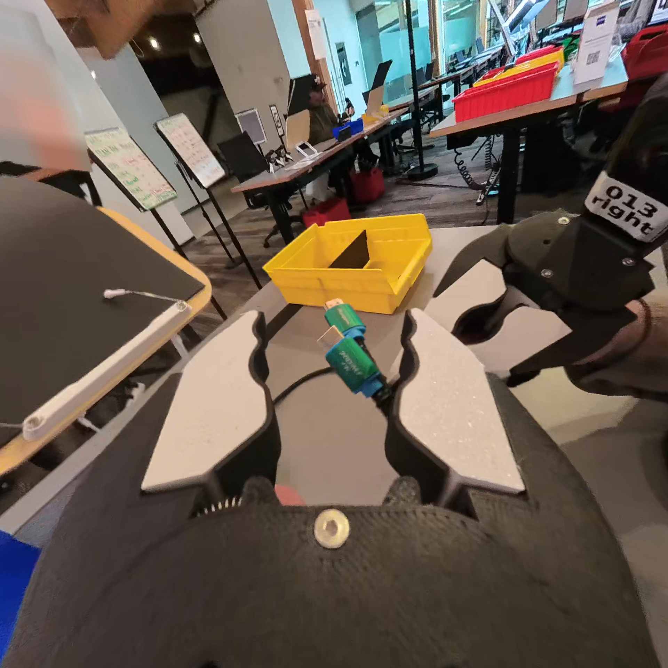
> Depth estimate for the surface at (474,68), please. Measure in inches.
Around 194.6 inches.
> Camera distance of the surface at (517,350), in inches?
Around 5.8 inches.
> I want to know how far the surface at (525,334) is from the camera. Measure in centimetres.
Around 15.0 centimetres.
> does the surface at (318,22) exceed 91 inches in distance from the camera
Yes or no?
Yes.
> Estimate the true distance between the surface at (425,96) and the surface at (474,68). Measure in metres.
Around 2.148 metres.
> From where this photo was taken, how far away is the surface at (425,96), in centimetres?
Around 387.0 centimetres.
